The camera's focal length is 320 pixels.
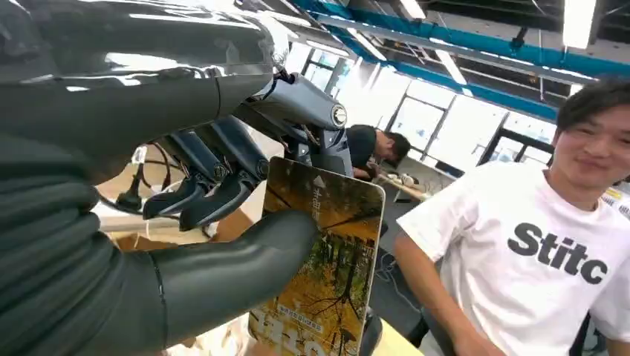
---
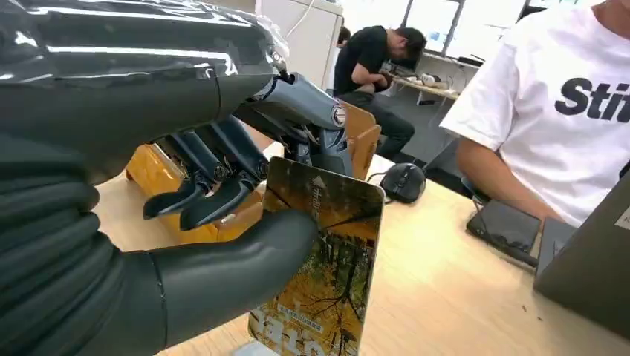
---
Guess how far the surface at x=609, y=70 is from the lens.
51 centimeters
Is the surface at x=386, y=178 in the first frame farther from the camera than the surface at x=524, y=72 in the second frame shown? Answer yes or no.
Yes
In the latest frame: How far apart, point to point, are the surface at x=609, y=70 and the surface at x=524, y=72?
12 centimeters
